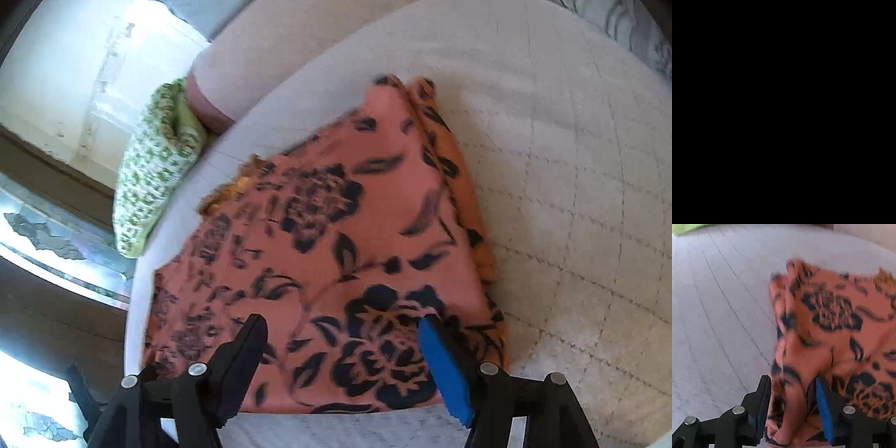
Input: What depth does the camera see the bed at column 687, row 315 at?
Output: 191 millimetres
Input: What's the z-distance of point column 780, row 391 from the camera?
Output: 117 millimetres
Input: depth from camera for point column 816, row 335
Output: 161 millimetres
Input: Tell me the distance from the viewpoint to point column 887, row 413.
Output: 119 millimetres
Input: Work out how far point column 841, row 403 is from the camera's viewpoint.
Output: 84 millimetres
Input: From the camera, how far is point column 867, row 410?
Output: 125 millimetres
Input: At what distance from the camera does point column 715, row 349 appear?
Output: 167 millimetres
